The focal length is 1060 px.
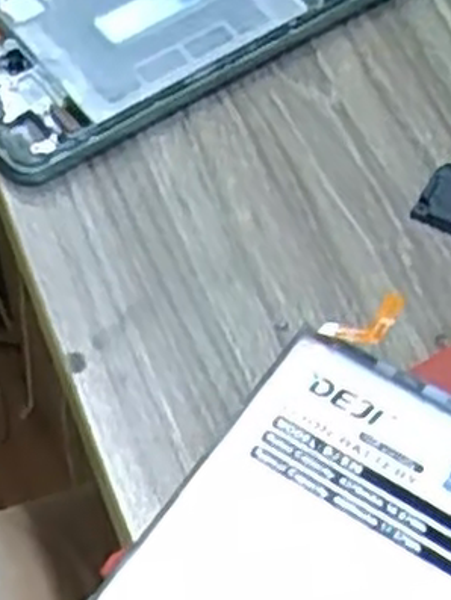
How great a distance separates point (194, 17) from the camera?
0.31 m

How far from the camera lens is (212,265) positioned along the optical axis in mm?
270

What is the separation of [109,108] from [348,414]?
0.429 ft

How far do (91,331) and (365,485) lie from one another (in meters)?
0.09

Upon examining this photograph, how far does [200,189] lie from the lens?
11.14 inches

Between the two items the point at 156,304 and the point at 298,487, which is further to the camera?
the point at 156,304

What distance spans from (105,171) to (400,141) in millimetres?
81

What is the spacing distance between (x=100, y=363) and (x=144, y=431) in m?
0.02

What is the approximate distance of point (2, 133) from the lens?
11.22 inches

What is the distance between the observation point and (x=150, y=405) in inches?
9.81

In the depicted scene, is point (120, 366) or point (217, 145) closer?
point (120, 366)

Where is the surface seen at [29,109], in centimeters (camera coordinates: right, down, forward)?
(-5.3, -5.1, 29.3)

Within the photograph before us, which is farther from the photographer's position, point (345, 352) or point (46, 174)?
point (46, 174)

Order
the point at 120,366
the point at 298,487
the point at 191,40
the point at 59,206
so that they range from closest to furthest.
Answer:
the point at 298,487 → the point at 120,366 → the point at 59,206 → the point at 191,40

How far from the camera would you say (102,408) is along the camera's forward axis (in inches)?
9.79

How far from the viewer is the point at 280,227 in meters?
0.28

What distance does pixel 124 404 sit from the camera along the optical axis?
0.25 m

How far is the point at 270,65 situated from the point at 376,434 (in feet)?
0.48

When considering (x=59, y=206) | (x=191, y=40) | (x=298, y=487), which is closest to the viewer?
(x=298, y=487)

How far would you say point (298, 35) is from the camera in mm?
313

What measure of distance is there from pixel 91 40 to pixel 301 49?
0.06 m

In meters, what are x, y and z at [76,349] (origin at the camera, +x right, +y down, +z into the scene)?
(-0.036, 0.012, 0.253)

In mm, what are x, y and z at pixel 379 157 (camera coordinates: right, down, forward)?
(41, -38, 294)
